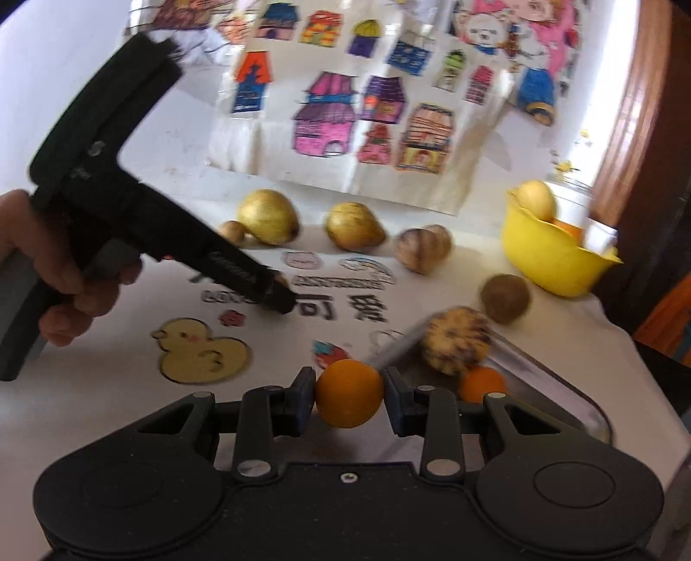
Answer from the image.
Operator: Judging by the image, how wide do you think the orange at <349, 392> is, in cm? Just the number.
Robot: 2.7
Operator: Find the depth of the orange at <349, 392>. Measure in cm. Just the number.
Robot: 12.4
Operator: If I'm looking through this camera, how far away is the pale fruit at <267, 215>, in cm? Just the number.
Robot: 29.0
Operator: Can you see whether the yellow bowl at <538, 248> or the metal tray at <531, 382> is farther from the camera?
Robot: yellow bowl
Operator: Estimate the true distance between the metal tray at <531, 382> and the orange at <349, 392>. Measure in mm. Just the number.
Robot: 199
